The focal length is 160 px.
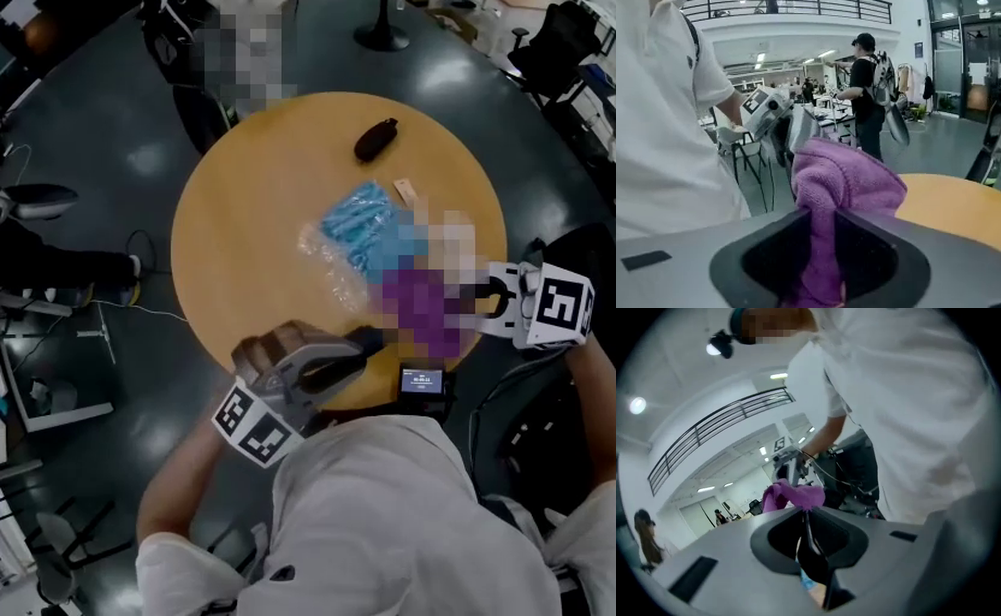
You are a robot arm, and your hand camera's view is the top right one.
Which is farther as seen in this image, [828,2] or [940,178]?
[828,2]

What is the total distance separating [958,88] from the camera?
10.107 ft

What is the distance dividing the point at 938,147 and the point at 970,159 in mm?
601

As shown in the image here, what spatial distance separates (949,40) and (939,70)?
0.867m

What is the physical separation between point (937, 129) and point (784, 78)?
12.923 ft

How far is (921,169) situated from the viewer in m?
2.019

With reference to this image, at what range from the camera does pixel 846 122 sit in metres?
1.877

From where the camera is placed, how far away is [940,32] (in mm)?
2846

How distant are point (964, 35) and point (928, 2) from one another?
4.771 ft

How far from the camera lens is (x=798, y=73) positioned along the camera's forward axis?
3.928 meters

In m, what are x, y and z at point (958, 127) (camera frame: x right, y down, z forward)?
(3.376, -0.475, 2.835)

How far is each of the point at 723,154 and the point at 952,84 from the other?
19.170ft

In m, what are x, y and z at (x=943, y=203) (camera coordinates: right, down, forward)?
(0.538, 0.219, 0.540)

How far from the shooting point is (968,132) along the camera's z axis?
8.426ft

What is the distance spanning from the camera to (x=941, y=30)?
9.123 ft

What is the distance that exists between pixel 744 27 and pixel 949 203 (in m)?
4.359

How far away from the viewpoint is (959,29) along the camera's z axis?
235.5 cm

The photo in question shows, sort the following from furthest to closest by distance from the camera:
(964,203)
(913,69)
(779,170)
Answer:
(913,69) → (779,170) → (964,203)

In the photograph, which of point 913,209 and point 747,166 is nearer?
point 913,209

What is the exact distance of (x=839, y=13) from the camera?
3.415 meters

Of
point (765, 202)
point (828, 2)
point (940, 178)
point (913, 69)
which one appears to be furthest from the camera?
point (913, 69)

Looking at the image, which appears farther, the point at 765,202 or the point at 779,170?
the point at 779,170

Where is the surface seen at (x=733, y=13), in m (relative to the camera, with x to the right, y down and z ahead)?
(-1.871, -3.176, 2.847)
